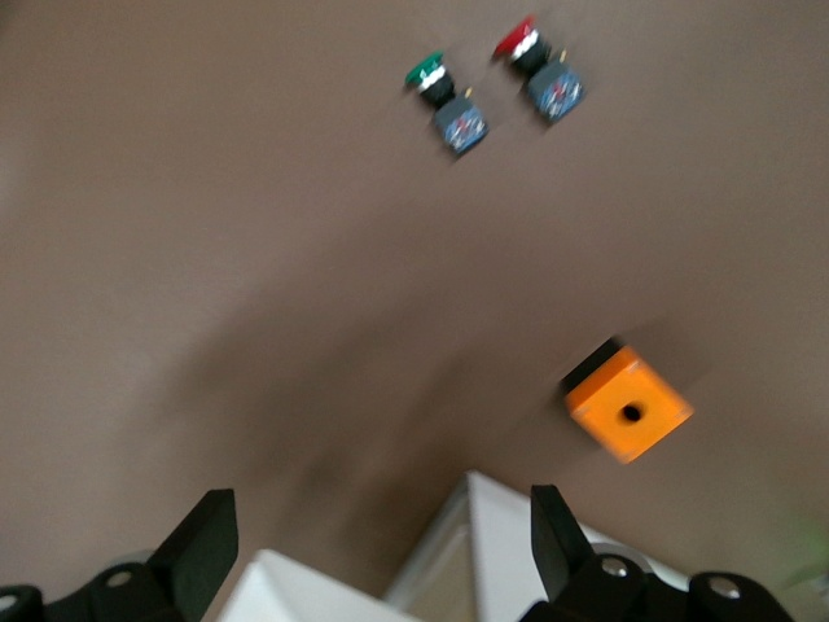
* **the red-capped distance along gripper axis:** 262 mm
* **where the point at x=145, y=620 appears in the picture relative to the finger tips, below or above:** below
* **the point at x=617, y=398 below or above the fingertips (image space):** above
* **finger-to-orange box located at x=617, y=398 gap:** 346 mm
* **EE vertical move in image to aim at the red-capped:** up
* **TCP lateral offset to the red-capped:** 97 mm to the right
